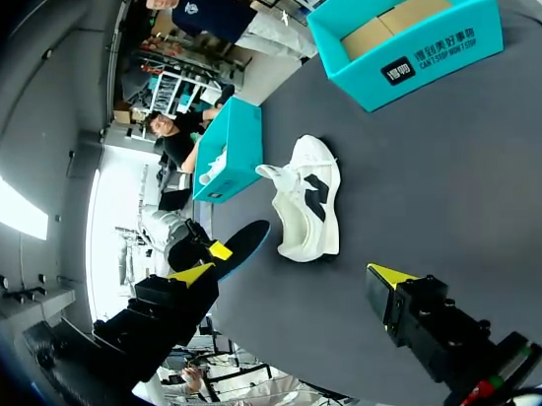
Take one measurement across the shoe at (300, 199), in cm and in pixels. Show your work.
Physical size ≈ 13.6 cm
Opposite edges: (274, 207), (336, 190)
Size in pixels = √((336 - 274)² + (207 - 190)²) = 64 px
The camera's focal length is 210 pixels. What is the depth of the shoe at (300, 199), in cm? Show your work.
Depth = focal length × physical size / size in pixels = 210 × 13.6 / 64 = 44.6 cm
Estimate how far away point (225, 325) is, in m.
0.785
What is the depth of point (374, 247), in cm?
36.0
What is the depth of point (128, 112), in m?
3.277
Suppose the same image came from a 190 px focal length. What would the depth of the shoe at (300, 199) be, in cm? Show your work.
Depth = focal length × physical size / size in pixels = 190 × 13.6 / 64 = 40.4 cm
